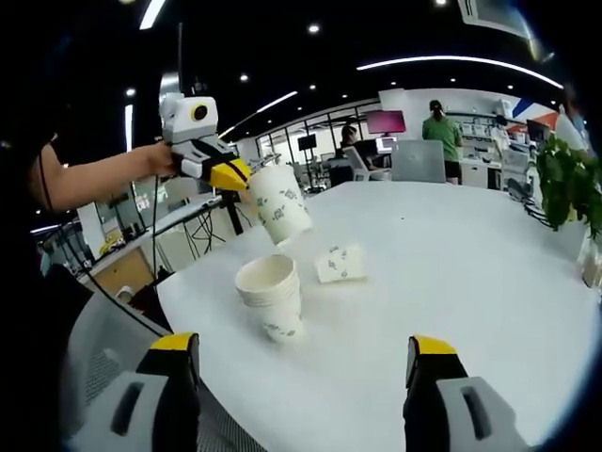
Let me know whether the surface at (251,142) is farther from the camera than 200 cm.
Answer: yes
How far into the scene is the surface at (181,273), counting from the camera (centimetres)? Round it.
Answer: approx. 52 cm
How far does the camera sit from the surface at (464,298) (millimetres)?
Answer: approx. 225 mm
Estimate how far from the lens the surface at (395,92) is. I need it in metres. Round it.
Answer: approx. 3.40 m
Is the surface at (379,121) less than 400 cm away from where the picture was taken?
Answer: yes
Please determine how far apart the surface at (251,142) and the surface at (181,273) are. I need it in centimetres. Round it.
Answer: approx. 586 cm
